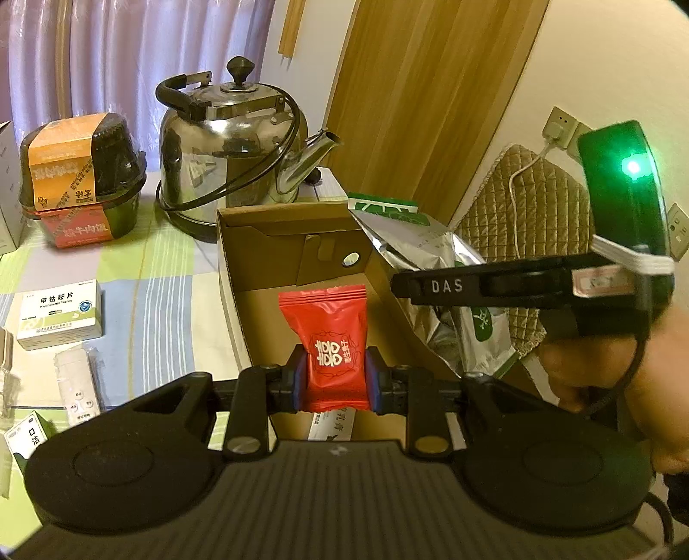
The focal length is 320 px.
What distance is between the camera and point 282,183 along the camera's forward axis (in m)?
0.417

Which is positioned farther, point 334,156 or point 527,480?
point 334,156

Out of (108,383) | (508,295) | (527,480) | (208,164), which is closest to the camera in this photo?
(527,480)

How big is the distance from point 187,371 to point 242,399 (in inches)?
10.73

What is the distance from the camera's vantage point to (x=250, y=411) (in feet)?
0.245

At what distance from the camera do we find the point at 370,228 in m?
0.245

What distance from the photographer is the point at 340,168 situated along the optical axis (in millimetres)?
702

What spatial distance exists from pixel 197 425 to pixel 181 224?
0.423 metres

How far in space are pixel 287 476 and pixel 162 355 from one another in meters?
0.320

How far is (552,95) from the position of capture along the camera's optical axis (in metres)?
0.580

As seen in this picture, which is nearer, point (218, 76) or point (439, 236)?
point (439, 236)

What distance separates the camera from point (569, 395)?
130 mm

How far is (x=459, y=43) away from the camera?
0.538 metres

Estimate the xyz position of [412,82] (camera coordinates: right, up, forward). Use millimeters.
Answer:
(157, 411, 588)

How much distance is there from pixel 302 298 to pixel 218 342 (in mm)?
222

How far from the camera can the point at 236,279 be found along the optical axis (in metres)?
0.375

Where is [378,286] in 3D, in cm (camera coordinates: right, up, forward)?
(5.4, -1.5, 44.5)
